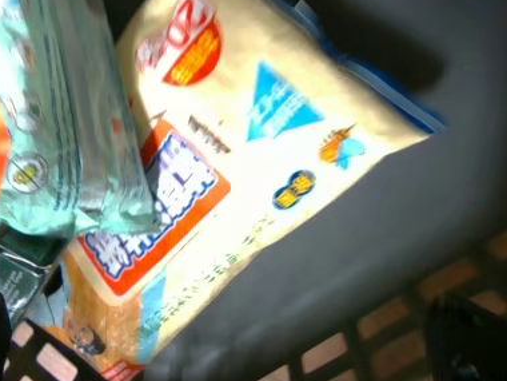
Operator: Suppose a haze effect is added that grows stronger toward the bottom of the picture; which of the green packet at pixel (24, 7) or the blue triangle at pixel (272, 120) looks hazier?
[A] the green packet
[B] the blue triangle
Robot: [B]
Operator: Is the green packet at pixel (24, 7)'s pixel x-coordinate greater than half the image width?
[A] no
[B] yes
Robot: [A]
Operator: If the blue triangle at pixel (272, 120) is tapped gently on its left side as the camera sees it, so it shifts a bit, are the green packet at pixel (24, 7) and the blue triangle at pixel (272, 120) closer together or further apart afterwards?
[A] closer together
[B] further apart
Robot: [B]
